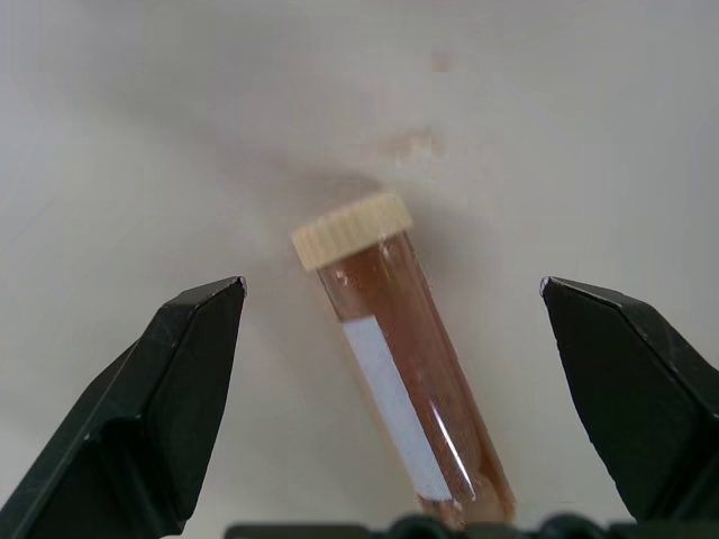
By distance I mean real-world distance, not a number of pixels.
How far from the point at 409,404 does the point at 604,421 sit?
0.058 metres

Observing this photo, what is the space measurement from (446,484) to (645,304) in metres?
0.079

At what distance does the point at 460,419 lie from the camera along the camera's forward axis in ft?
0.428

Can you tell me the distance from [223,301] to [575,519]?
6.8 cm

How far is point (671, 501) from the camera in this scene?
65 mm

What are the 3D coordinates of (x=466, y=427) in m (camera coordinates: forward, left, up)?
(0.131, -0.032, -0.046)

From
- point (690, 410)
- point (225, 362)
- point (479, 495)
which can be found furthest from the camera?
point (479, 495)

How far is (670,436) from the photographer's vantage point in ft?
0.211

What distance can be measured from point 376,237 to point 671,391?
0.275ft

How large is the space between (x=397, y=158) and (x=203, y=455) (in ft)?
0.359

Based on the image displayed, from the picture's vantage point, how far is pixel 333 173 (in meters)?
0.149

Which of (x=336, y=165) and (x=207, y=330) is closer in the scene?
(x=207, y=330)

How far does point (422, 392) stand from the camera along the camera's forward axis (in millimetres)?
129

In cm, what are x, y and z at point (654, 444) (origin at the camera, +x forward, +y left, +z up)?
(6.7, -4.5, -2.7)

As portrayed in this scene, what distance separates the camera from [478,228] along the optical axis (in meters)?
0.150

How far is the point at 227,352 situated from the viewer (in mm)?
91

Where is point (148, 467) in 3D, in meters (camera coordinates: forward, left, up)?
(0.062, 0.030, -0.028)

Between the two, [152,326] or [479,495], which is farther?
[479,495]

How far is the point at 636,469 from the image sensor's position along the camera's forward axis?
0.235ft

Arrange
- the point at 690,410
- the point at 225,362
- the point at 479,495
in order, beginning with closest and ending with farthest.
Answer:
the point at 690,410 → the point at 225,362 → the point at 479,495

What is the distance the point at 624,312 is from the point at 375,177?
9.3 cm

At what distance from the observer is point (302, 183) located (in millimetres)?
148

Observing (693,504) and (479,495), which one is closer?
(693,504)
